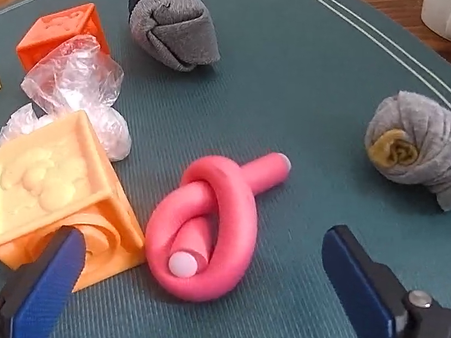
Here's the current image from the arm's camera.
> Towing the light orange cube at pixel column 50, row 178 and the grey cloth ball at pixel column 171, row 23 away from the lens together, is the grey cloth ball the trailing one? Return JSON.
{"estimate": "no"}
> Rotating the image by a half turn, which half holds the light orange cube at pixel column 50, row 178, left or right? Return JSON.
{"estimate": "right"}
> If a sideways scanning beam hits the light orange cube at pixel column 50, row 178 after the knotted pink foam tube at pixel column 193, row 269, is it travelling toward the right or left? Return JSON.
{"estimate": "left"}
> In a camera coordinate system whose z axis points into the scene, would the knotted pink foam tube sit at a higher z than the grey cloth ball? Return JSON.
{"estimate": "no"}
